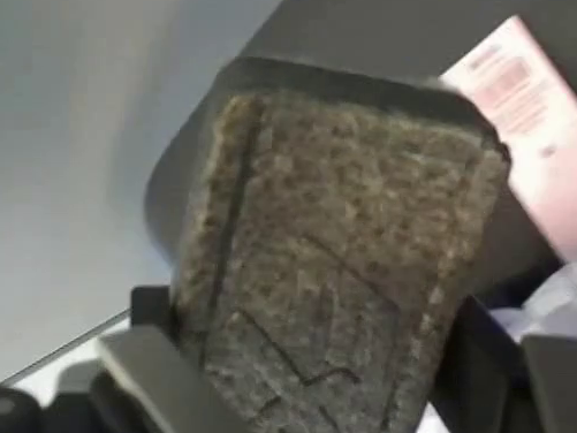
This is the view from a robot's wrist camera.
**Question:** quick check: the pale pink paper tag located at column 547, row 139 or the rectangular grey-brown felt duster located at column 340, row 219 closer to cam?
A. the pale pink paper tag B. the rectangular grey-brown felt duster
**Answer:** B

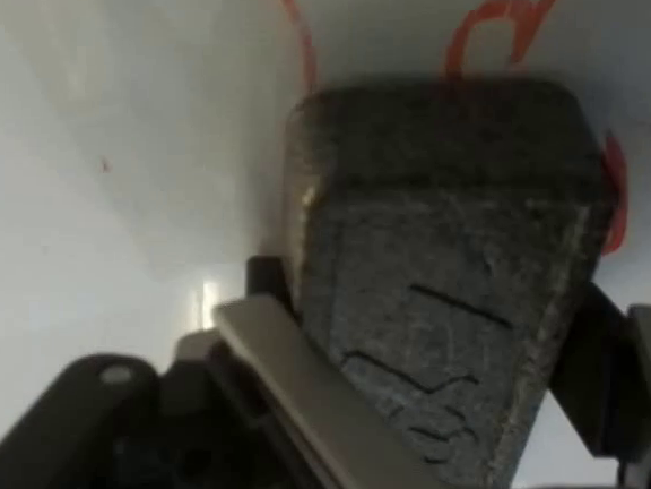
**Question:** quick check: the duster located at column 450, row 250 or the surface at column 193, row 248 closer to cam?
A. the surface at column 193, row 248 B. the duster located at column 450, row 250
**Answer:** B

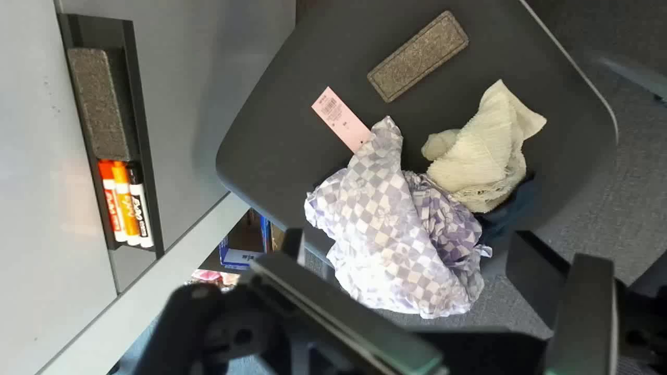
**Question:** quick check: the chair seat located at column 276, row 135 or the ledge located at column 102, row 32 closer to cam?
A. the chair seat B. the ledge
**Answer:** B

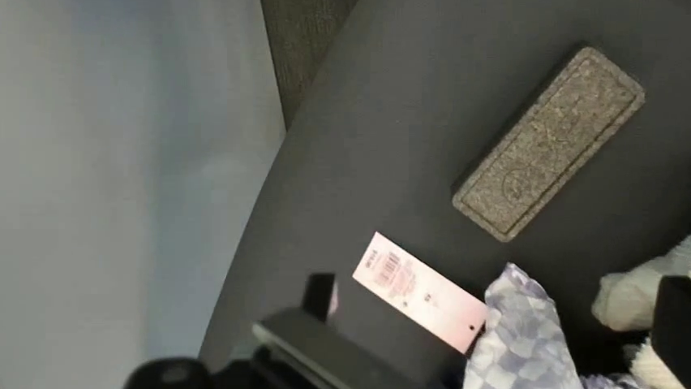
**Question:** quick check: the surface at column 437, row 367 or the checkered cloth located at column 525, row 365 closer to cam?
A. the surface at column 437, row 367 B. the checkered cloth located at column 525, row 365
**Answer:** B

